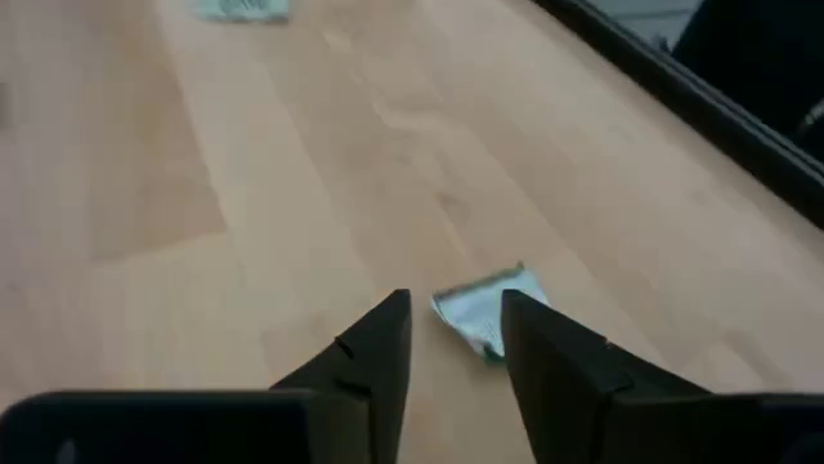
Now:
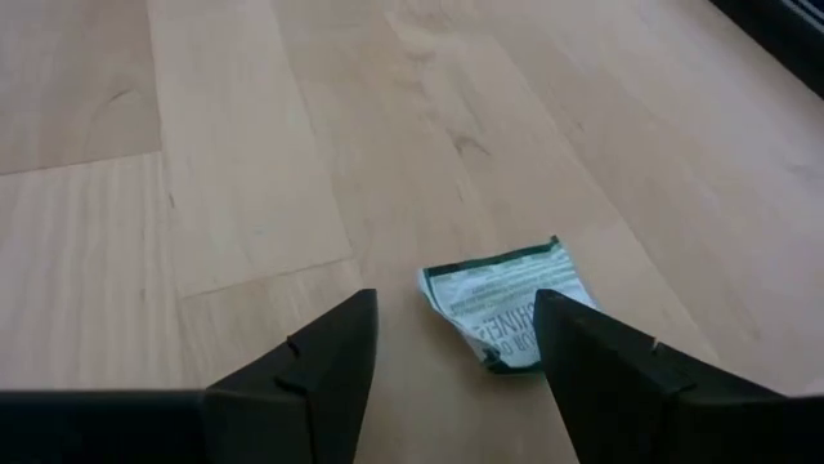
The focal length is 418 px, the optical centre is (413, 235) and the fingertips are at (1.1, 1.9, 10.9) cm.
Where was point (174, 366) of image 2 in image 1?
[266, 380]
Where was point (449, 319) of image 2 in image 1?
[455, 327]
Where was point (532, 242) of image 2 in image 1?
[504, 267]
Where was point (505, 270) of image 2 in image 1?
[489, 288]
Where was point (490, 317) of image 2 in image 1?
[483, 323]
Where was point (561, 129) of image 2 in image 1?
[519, 185]
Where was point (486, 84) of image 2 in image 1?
[457, 153]
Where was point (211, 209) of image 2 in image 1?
[269, 268]
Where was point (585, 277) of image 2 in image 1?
[546, 289]
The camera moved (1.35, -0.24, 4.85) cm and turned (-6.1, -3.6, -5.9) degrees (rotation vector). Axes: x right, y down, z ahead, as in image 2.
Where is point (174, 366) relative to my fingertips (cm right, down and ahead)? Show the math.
In image 1: (266, 380)
Lens distortion: small
With the camera's turn undone = (266, 380) rotated by (6.1, 3.6, 5.9) degrees = (287, 316)
Disparity in x = 287 − 174 = 113 px
Pixels from centre = 287 − 413 = -126 px
Depth = (focal length × move right − pixels from centre × move ahead) / disparity = (418 × 1.35 − (-126) × 4.85) / 113 = (564.3 − (-611.1)) / 113 = 1175.4 / 113 = 10.4 cm
Right of the camera = (x − centre x) × depth / focal length = (174 − 413) × 10.4 / 418 = -5.9 cm
Down from the camera = (y − centre y) × depth / focal length = (366 − 235) × 10.4 / 418 = 3.3 cm
From the fingertips = (right, down, depth) − fingertips = (-5.9, 3.3, 10.4) − (1.1, 1.9, 10.9) = (-7.0, 1.4, -0.5) cm
If I closed now, would that point be between the fingertips? no
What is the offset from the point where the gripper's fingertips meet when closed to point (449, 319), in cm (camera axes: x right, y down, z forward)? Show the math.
In image 1: (455, 327)
Lens distortion: small
With the camera's turn undone = (455, 327) rotated by (6.1, 3.6, 5.9) degrees = (473, 287)
Disparity in y = 287 − 319 = -32 px
Pixels from centre = 287 − 235 = 52 px
Depth = (focal length × move down − pixels from centre × move ahead) / disparity = (418 × (-0.24) − 52 × 4.85) / (-32) = (-100.32 − 252.2) / (-32) = -352.52 / (-32) = 11.0 cm
Right of the camera = (x − centre x) × depth / focal length = (449 − 413) × 11.0 / 418 = 0.9 cm
Down from the camera = (y − centre y) × depth / focal length = (319 − 235) × 11.0 / 418 = 2.2 cm
From the fingertips = (right, down, depth) − fingertips = (0.9, 2.2, 11.0) − (1.1, 1.9, 10.9) = (-0.2, 0.3, 0.1) cm
If I closed now, would that point be between the fingertips? yes
